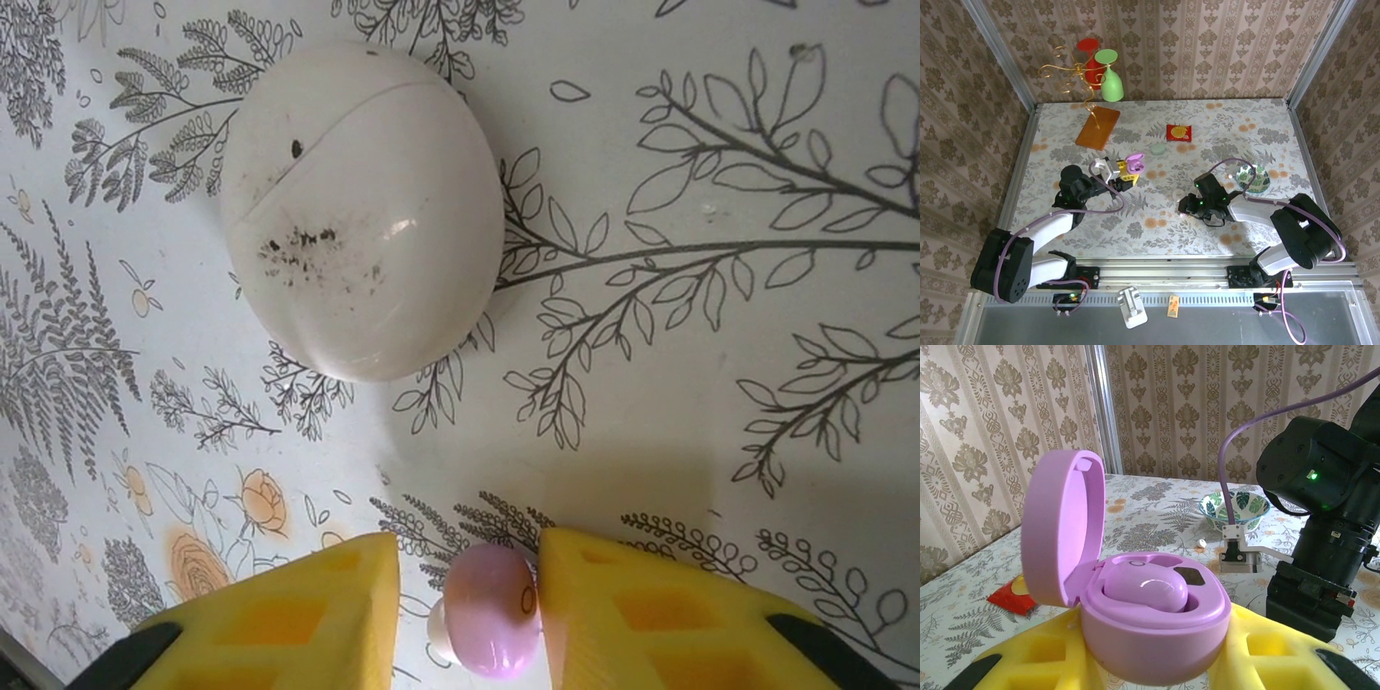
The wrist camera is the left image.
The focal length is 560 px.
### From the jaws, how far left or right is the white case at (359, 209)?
left: 1.4 centimeters

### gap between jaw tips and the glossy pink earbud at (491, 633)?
1.2 centimeters

